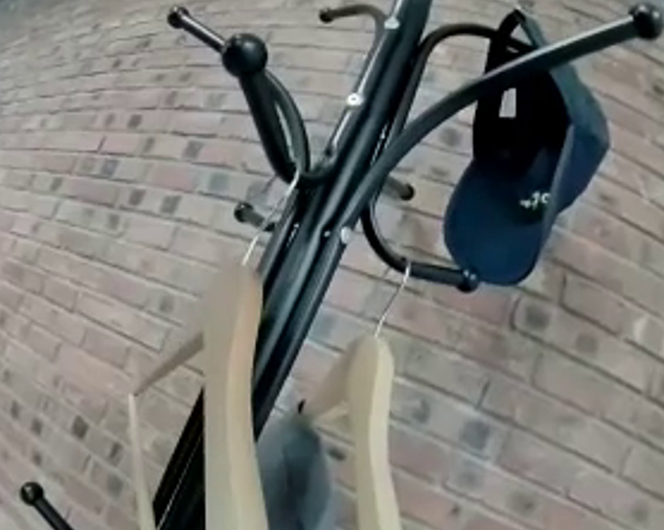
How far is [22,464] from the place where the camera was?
1.671 ft

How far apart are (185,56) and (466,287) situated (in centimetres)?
81.2

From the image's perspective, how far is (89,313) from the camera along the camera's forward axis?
1.967 feet

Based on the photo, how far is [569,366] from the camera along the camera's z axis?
0.48 metres

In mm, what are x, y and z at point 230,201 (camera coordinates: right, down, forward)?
(-171, -115, 628)

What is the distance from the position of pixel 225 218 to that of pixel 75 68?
2.548ft

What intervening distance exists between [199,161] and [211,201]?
0.10 m

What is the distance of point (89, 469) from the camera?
495mm

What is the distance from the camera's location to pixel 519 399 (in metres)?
0.47

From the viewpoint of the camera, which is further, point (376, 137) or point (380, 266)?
point (380, 266)

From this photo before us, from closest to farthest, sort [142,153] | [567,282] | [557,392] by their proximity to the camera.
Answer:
[557,392], [567,282], [142,153]

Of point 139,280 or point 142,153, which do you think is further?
point 142,153

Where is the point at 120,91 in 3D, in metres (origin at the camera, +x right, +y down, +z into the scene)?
(-0.476, -0.450, 0.783)

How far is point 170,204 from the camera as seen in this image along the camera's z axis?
25.53 inches

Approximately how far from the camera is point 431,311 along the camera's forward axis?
525mm

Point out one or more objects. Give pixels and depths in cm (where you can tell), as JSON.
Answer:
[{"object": "clothes hanger", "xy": [249, 483]}, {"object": "coat rack", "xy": [340, 175], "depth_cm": 26.8}]

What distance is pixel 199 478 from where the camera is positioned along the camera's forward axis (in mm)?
206

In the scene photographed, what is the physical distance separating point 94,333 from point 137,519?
36.8 cm
